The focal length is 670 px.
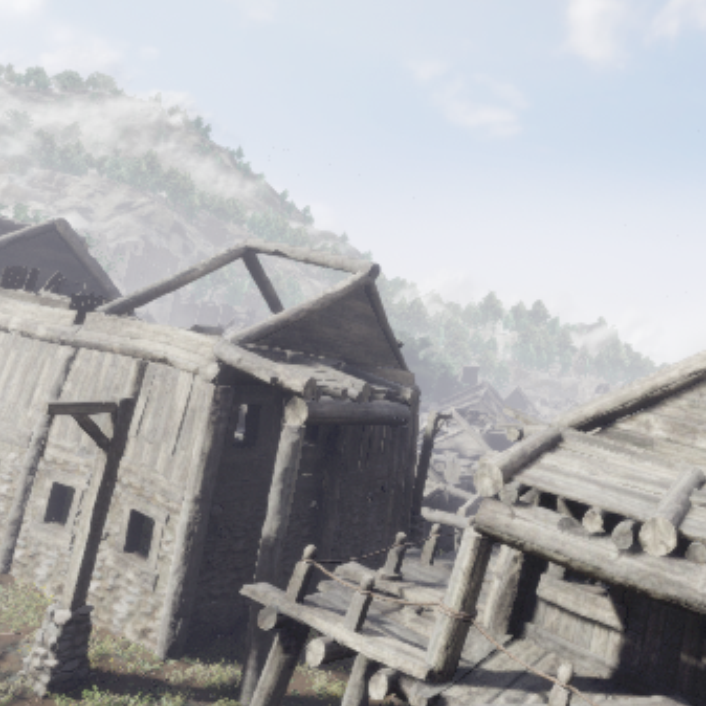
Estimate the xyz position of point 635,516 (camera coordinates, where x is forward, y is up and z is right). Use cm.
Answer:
(802, -194, 344)

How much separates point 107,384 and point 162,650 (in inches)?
224

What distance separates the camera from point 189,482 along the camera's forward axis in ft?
47.3

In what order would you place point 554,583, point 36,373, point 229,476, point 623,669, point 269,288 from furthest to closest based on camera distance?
point 269,288, point 36,373, point 229,476, point 554,583, point 623,669

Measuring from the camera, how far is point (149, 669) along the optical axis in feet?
44.9

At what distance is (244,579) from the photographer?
52.7ft

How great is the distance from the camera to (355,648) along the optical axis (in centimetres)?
946

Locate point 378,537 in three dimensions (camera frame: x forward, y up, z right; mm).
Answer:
(21162, -5381, 933)

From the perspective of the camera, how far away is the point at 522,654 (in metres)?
10.1

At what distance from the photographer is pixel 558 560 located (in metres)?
8.41

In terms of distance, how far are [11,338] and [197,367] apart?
650 cm

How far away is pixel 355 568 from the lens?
12.5m

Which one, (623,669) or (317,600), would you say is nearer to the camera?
(623,669)

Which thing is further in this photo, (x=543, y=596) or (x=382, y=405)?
(x=382, y=405)

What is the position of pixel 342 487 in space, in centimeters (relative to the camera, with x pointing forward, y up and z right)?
(1908, -351, -13)

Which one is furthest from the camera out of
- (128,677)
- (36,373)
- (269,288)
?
(269,288)

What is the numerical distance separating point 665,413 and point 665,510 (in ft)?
8.57

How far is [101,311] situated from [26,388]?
8.11 feet

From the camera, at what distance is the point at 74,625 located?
1277 centimetres

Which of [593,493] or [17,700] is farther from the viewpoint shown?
[17,700]

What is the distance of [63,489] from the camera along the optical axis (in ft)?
54.9

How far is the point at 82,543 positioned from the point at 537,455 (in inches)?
312

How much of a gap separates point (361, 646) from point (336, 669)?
19.3 feet
